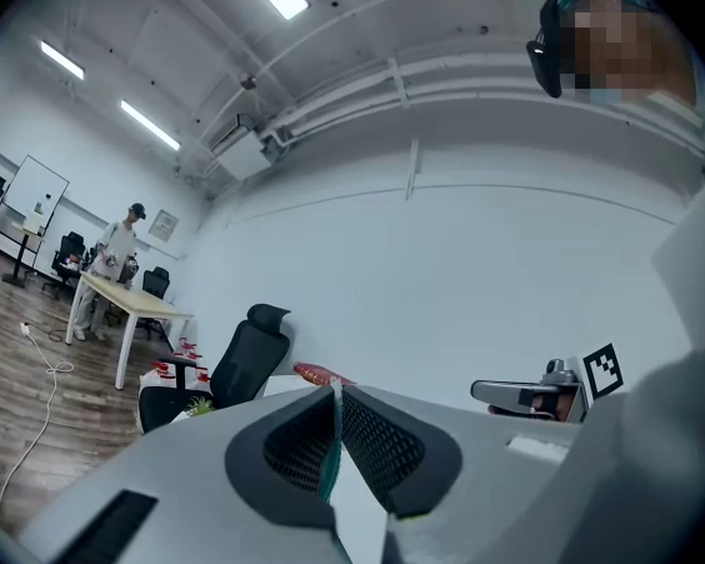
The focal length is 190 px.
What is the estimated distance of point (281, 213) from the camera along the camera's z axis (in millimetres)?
1855

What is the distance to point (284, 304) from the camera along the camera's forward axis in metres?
1.32

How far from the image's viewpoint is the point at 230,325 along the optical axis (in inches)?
60.04

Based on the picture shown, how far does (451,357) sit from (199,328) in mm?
2498

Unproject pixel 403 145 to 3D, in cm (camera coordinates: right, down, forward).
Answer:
(46.3, -121.0, 147.1)

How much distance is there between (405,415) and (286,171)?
285.2 centimetres

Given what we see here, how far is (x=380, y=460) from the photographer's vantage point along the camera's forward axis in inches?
2.70

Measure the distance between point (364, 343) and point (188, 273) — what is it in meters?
3.54

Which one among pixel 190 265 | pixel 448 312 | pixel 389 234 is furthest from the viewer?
pixel 190 265

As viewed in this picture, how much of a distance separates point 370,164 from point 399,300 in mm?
1280

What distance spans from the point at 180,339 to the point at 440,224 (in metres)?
2.64

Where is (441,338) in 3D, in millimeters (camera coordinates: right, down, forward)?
(412, 254, 809)

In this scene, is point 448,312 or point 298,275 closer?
point 448,312

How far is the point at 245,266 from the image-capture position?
1.77m

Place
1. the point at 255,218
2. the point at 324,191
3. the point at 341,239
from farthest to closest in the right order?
1. the point at 255,218
2. the point at 324,191
3. the point at 341,239

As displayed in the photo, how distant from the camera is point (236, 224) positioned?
2344mm

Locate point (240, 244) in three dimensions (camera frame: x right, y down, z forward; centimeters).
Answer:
(-133.6, -46.5, 203.5)

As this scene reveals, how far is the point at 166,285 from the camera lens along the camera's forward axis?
2.58 m

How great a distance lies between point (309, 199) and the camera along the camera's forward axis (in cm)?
171.3

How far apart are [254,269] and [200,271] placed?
61.13 inches

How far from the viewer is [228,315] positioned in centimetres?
160.2

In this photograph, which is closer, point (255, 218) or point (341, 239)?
point (341, 239)
